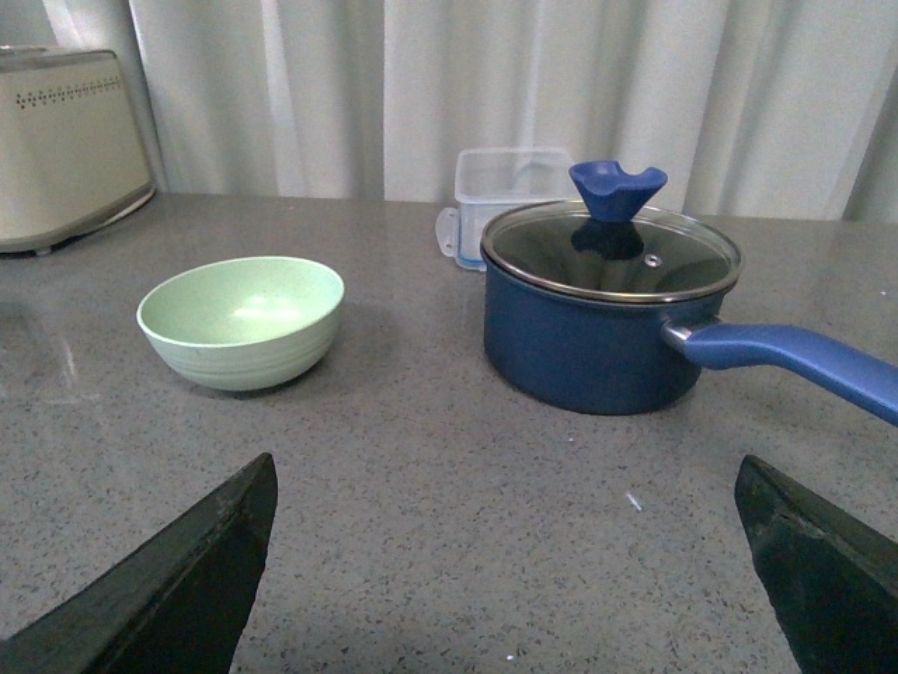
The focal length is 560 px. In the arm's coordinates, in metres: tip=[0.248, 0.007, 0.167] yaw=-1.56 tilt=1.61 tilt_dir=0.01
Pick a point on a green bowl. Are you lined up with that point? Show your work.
Green bowl: pixel (244, 323)
Going straight down, the gripper lands: below the image
Gap right in the image ≈ -0.171 m
Gap up in the image ≈ 0.314 m
Image right, in the arm's axes = (cos(yaw), sin(yaw)) = (cos(-1.56), sin(-1.56)) = (0.011, -1.000)
Image up, in the arm's axes = (-sin(yaw), cos(yaw)) = (1.000, 0.011)
Move = gap right · image right + gap up · image up = -0.171 · (0.011, -1.000) + 0.314 · (1.000, 0.011) = (0.312, 0.174) m
New position = tip + move = (0.248, 0.007) + (0.312, 0.174) = (0.560, 0.181) m
Distance to move = √(0.312² + 0.174²) = 0.357 m
Lined up (within 0.02 m)? 0.357 ≥ 0.02, so no
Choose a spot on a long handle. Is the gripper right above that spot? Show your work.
Long handle: pixel (859, 378)
Going straight down, the gripper lands: below the image
Gap right in the image ≈ 0.162 m
Gap up in the image ≈ 0.121 m
Image right, in the arm's axes = (cos(yaw), sin(yaw)) = (cos(-1.56), sin(-1.56)) = (0.011, -1.000)
Image up, in the arm's axes = (-sin(yaw), cos(yaw)) = (1.000, 0.011)
Move = gap right · image right + gap up · image up = 0.162 · (0.011, -1.000) + 0.121 · (1.000, 0.011) = (0.123, -0.161) m
New position = tip + move = (0.248, 0.007) + (0.123, -0.161) = (0.371, -0.154) m
Distance to move = √(0.123² + (-0.161)²) = 0.203 m
Lined up (within 0.02 m)? 0.203 ≥ 0.02, so no
